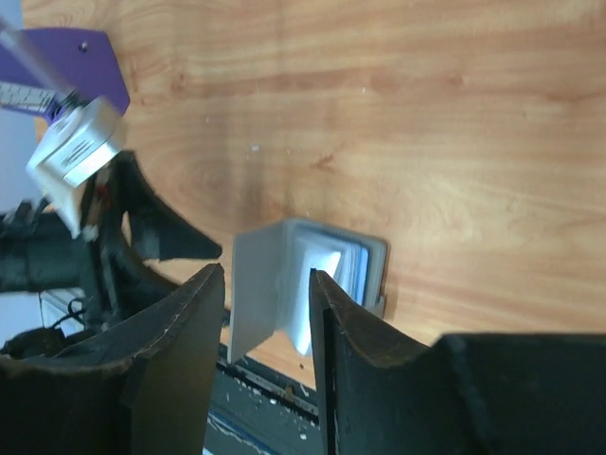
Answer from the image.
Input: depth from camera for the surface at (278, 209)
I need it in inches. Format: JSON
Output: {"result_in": 14.2}
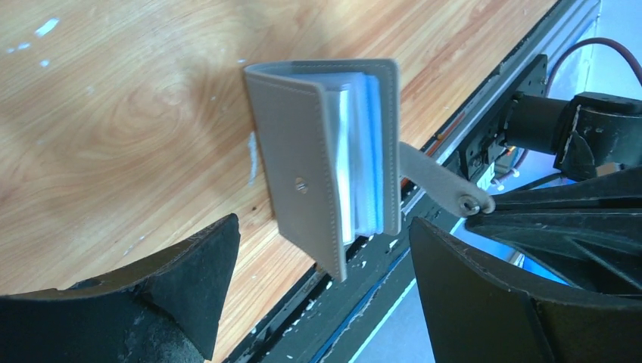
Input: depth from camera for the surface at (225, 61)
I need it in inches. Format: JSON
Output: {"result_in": 6.6}
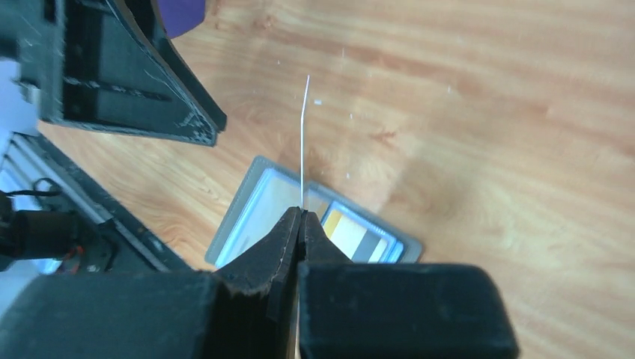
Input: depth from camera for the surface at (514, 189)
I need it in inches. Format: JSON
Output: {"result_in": 8.7}
